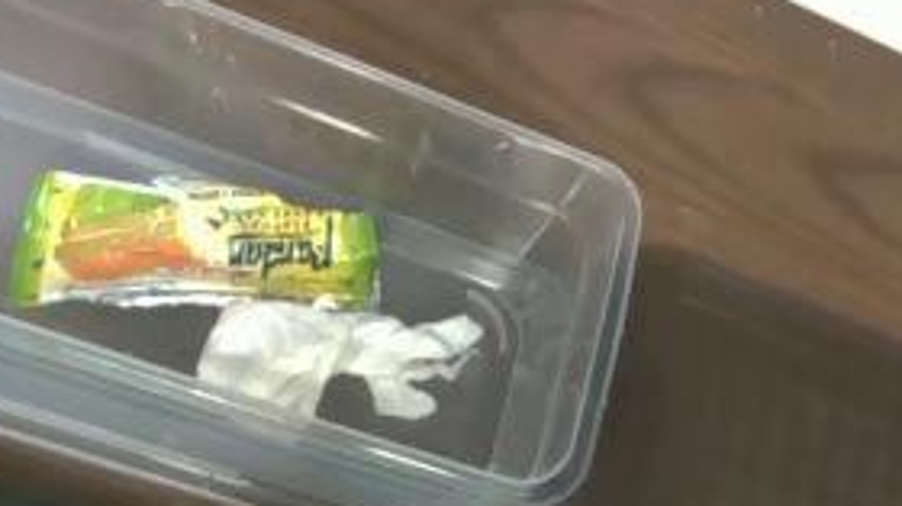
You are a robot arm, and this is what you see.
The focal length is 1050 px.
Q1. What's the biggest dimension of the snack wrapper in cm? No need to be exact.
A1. Around 13 centimetres

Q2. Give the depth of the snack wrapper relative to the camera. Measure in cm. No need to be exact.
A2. Around 41 centimetres

